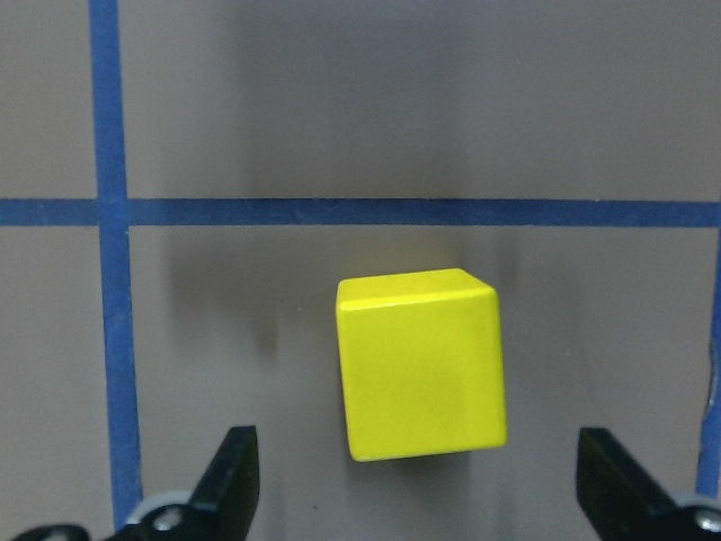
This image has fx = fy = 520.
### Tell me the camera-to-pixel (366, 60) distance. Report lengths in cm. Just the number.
19.2

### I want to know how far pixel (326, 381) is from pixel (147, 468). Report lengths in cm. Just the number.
7.8

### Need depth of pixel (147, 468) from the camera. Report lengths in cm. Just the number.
20.5

